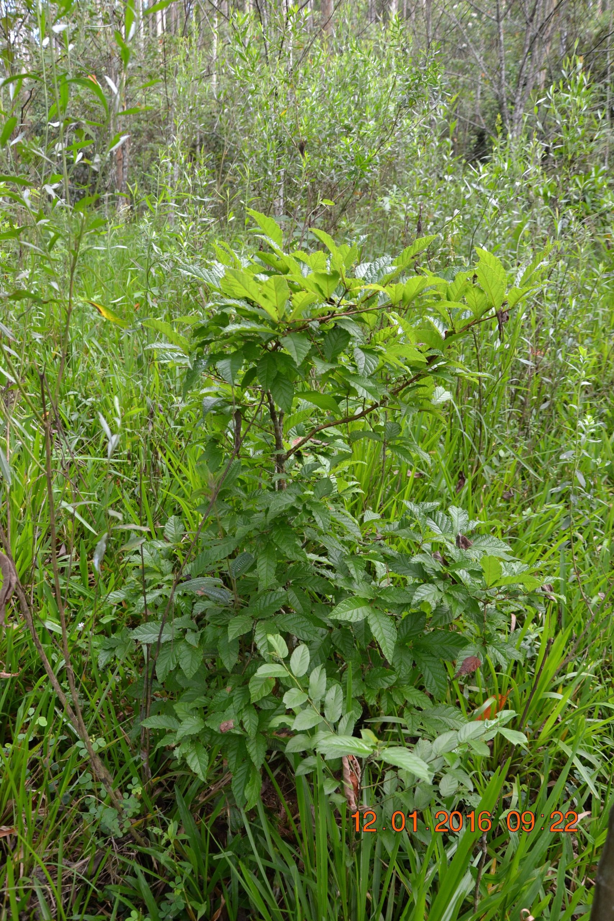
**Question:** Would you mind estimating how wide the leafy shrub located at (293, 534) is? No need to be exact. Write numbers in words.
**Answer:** seventy-eight centimetres

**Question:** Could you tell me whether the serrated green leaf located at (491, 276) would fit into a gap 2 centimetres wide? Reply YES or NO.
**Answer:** NO

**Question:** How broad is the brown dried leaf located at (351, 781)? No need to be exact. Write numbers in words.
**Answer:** three centimetres

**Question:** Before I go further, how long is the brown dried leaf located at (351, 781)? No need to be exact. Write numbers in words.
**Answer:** twelve centimetres

